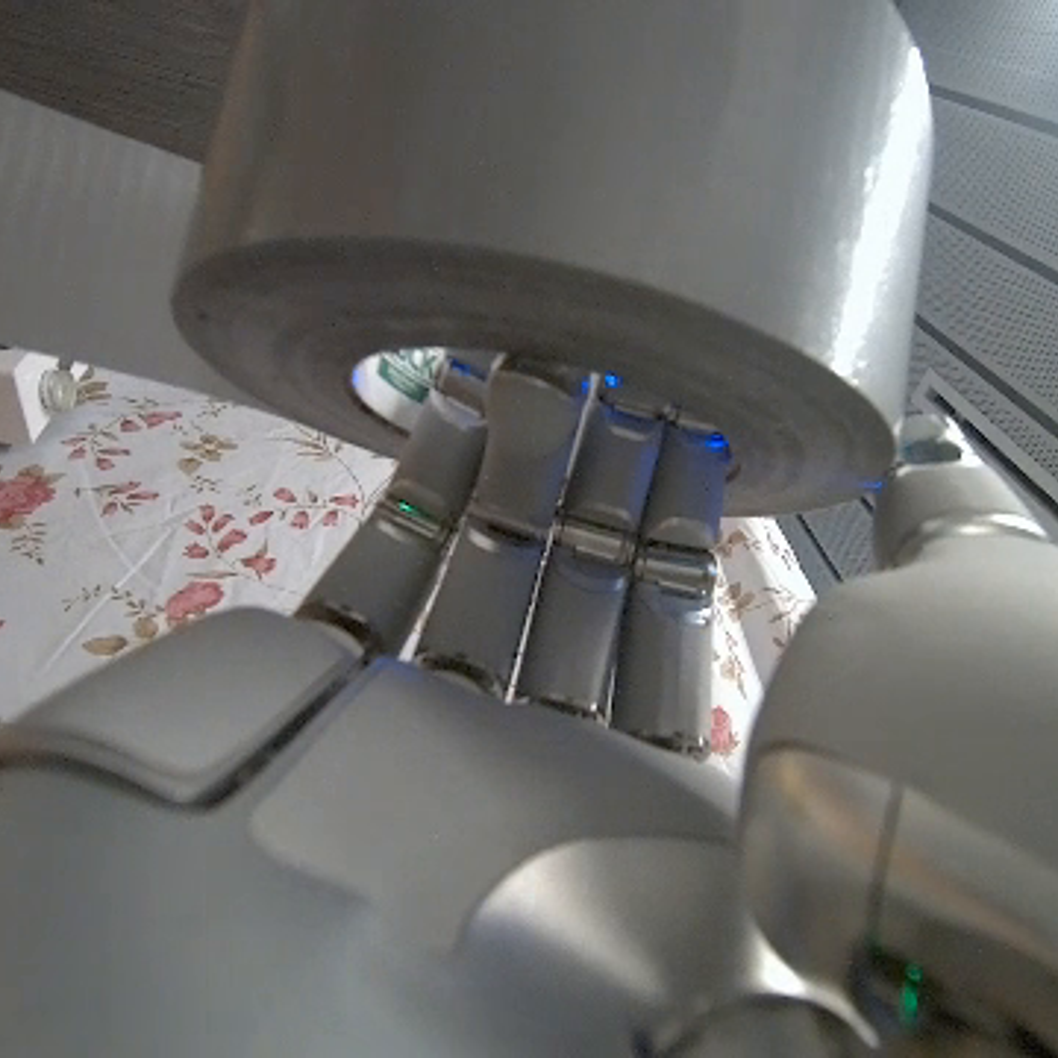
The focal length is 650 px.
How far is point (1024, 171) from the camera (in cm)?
134.4
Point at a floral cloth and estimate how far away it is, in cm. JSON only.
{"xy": [174, 515], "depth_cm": 58.3}
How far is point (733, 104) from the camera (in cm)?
7.2
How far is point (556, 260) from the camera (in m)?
0.069
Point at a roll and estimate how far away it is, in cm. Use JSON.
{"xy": [598, 186], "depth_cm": 6.8}
